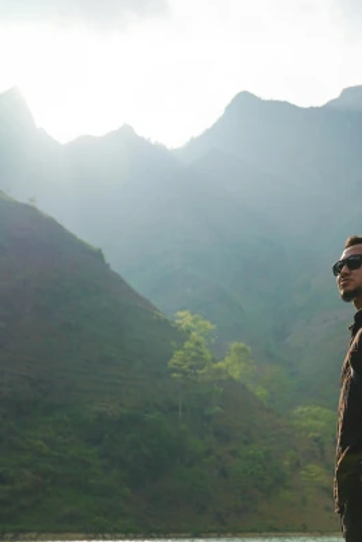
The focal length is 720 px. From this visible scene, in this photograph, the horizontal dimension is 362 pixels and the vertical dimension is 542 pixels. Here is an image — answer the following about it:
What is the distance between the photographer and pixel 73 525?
7739cm

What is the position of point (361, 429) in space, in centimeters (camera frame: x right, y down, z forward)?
(99, 87, 390)

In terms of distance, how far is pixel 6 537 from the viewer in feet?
240

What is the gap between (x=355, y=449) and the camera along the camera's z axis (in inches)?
151

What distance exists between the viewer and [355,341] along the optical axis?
408cm

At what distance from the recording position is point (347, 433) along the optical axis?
3.97 metres

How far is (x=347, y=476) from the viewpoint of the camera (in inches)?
150

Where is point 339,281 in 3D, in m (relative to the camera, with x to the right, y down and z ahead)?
(0.96, 0.07, 4.36)

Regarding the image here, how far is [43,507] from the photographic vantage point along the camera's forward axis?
3107 inches

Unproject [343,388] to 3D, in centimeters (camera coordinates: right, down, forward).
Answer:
(92, 67, 403)

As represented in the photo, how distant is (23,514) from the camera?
77.3 metres

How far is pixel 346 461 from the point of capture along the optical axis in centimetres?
384
